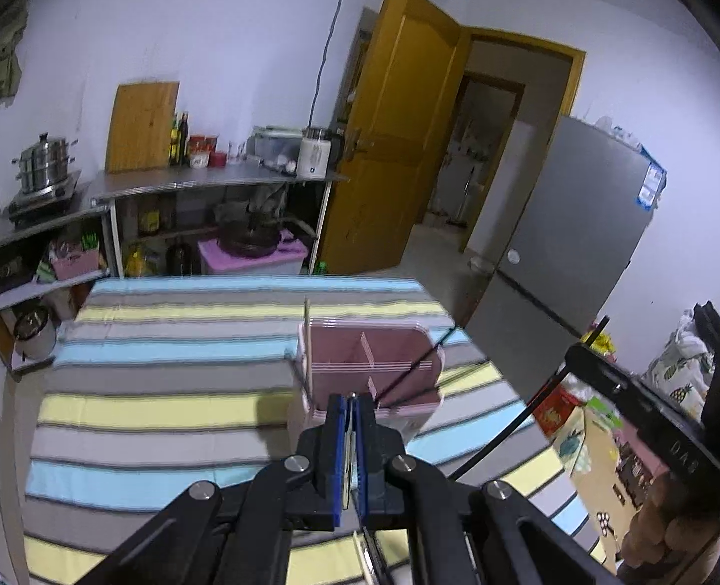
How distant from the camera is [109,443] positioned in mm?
233

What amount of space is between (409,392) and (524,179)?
2.928 m

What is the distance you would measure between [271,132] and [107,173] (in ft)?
2.693

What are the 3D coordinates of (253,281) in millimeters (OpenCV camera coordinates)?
(-216, -25, 597)

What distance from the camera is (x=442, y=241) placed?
130.81 inches

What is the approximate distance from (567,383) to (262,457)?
139.3cm

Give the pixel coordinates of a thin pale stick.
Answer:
(349, 453)

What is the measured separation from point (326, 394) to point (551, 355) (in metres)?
1.182

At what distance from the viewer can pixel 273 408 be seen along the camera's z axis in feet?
1.171

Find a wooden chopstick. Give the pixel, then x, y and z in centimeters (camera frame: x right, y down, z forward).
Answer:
(307, 339), at (-4.8, 4.3, 27.8)

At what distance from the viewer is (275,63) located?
49.42 inches

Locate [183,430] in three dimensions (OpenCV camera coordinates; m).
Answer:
(-0.206, 0.157, 0.288)

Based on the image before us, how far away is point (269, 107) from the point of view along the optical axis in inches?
55.14

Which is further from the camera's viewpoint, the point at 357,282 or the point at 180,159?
the point at 180,159

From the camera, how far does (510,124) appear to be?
2448 mm

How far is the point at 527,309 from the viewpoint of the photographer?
1165 millimetres

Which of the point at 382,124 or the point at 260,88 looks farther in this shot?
the point at 382,124

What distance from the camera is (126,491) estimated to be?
200 millimetres

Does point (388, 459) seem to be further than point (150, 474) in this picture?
No
